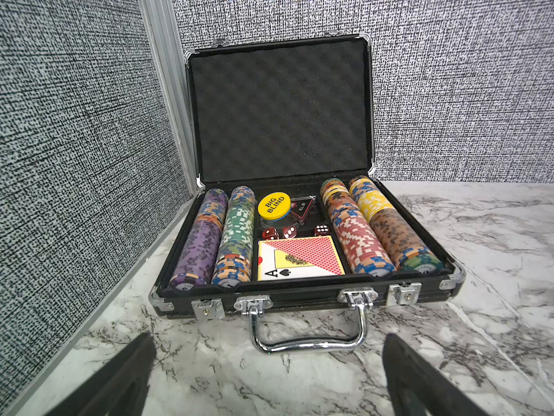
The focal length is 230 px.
Query: Work out which of the surface at <317, 305> and the surface at <448, 36> is closer to the camera. Answer in a sentence.
Result: In this photo, of the surface at <317, 305> and the surface at <448, 36>, the one closer to the camera is the surface at <317, 305>.
Query: Say the depth of the surface at <251, 53>. Answer in a sentence.
Result: The camera sees the surface at <251, 53> at a depth of 38.2cm.
Query: In this image, is the surface at <331, 278> over 10cm away from the camera? Return a boolean.
Result: true
